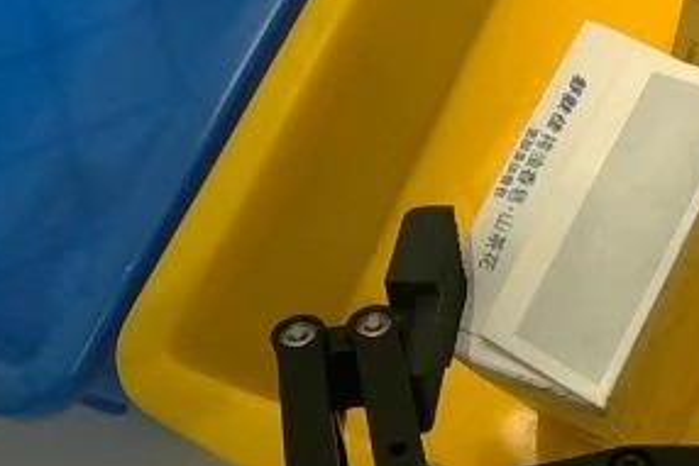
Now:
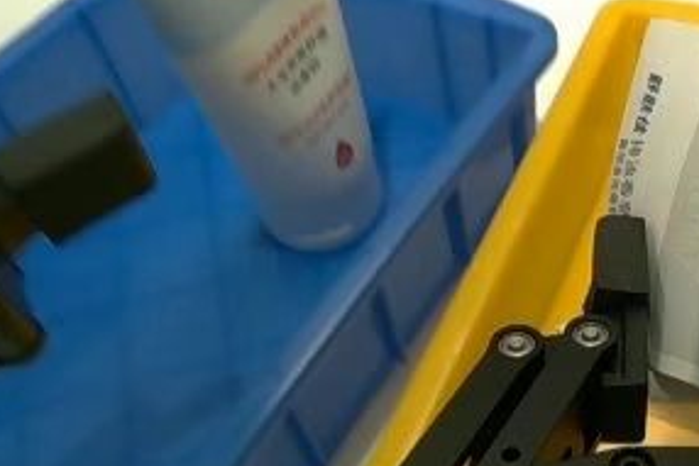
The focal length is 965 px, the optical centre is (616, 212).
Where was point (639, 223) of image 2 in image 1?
moved
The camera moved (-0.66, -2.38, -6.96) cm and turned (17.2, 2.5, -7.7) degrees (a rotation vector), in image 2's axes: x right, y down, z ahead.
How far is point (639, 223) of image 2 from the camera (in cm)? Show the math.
Match in image 1: it moved, so can't triangulate
Estimated depth ~ 18.0 cm
